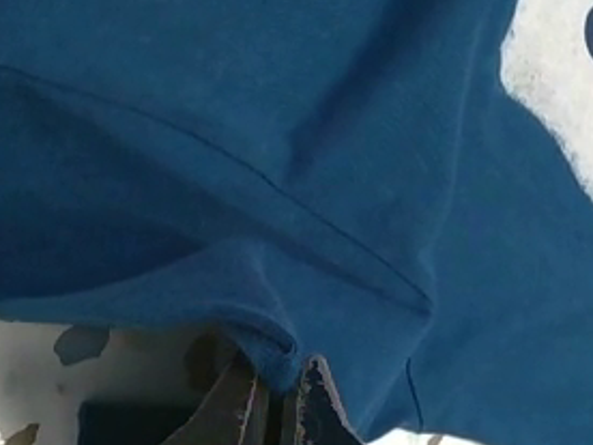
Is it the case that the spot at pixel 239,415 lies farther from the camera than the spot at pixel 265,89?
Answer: Nope
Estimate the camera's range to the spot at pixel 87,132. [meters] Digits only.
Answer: 0.222
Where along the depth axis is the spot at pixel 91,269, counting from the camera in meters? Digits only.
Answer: 0.228
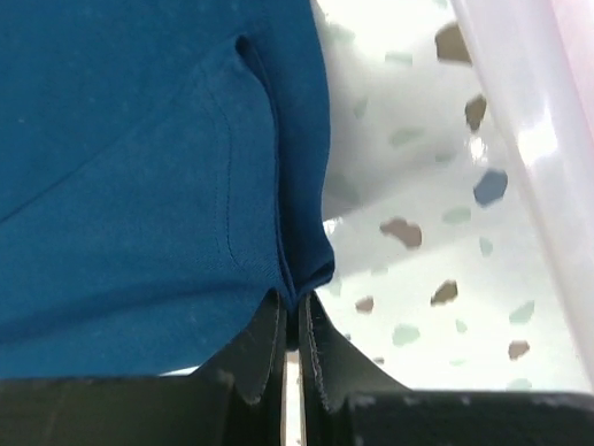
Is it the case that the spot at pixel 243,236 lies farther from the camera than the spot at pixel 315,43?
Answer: Yep
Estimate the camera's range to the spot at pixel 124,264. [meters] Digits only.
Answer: 0.236
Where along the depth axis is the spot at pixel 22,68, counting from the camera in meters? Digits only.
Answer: 0.218
